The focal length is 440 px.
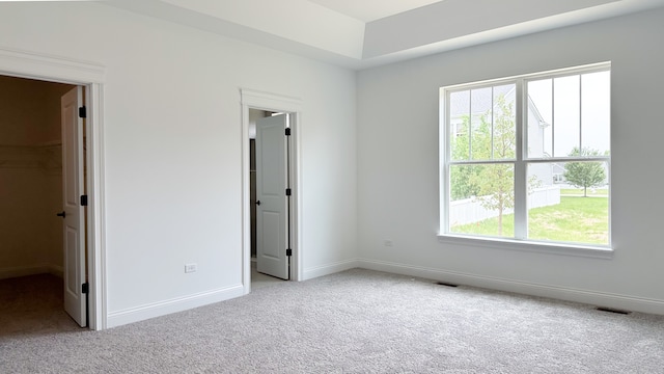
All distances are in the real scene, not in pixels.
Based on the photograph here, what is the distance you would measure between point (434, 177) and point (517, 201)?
1012 millimetres

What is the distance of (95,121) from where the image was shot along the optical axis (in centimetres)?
367

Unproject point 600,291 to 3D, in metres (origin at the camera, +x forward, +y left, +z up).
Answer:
(4.25, -2.60, -1.01)

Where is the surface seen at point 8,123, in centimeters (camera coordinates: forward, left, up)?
(574, 424, 84)

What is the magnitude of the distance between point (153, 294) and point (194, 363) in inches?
49.6

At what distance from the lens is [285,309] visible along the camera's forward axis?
13.9ft

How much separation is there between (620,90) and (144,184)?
178 inches

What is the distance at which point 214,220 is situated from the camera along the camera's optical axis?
14.9 ft

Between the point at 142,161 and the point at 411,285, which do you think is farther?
the point at 411,285

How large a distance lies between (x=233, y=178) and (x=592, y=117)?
372 cm

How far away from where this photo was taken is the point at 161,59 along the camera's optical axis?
4.07m

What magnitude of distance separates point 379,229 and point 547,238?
2.11 metres

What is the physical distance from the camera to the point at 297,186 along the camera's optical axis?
17.7ft

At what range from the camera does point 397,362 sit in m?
3.01

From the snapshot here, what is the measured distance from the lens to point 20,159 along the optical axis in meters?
5.79

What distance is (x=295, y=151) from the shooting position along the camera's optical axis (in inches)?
212

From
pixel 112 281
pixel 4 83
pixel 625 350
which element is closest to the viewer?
pixel 625 350

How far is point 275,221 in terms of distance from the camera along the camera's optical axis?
5.63m

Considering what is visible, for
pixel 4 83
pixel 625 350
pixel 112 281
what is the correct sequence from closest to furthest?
pixel 625 350 → pixel 112 281 → pixel 4 83

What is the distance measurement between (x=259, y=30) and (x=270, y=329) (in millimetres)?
2879

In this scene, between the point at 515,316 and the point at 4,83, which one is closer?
the point at 515,316

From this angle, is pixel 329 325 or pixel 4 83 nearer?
pixel 329 325

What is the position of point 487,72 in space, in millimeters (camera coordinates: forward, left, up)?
(4965, -1761, 1302)
